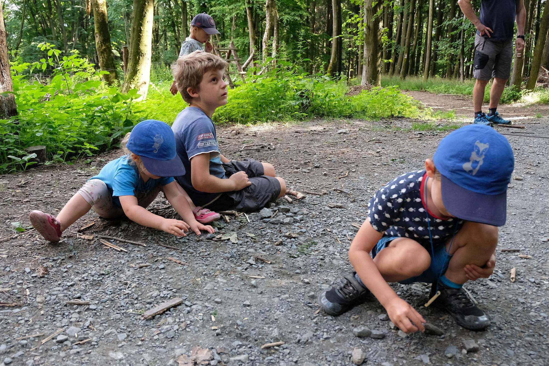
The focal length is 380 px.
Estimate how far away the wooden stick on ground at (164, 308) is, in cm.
194.4
